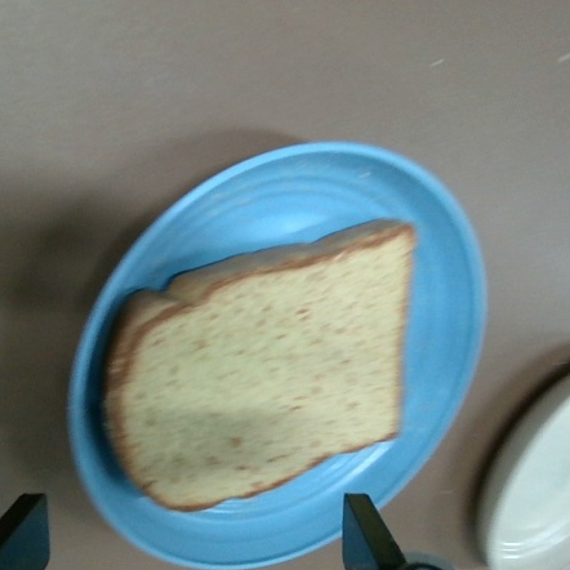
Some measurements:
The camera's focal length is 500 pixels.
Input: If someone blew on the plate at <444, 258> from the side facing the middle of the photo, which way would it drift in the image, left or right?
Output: Right.
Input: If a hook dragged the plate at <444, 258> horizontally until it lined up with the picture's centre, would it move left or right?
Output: Left.
